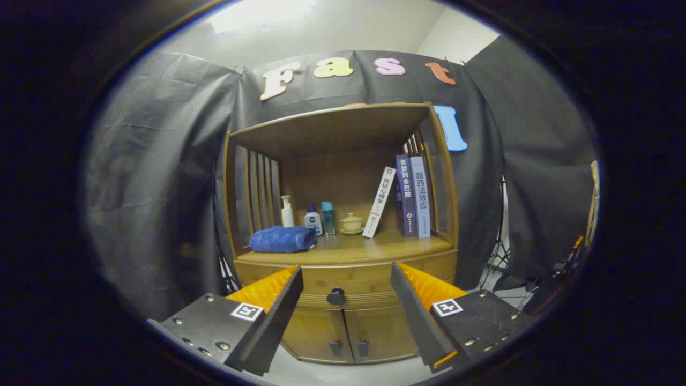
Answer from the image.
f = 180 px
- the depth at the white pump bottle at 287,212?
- 24.8 in
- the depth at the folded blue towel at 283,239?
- 16.7 in
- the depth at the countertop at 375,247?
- 17.0 in
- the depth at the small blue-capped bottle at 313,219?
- 24.9 in
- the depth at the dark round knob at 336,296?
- 12.5 in
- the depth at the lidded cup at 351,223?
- 23.1 in
